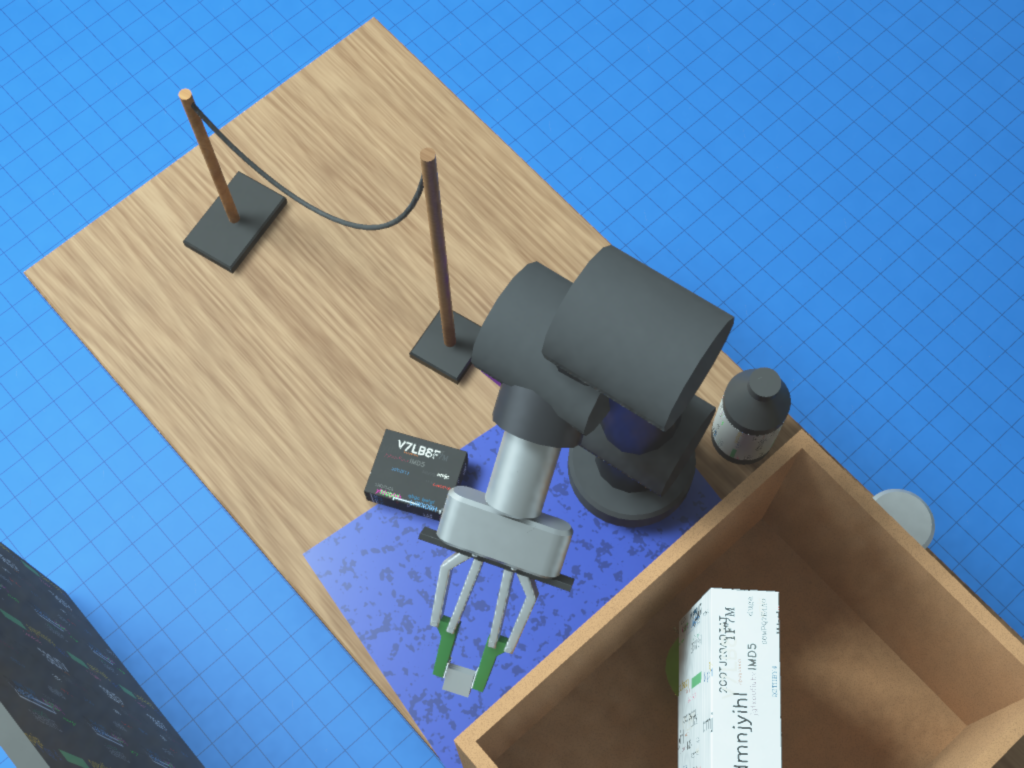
How far does the camera sit from the surface at x=586, y=658? 4.1 feet
how far away is the block near x=458, y=680 from the camera in this shot 3.9 feet
Judging from the image, how far is the block near x=458, y=680 from the bottle near x=750, y=415? 1.3 feet
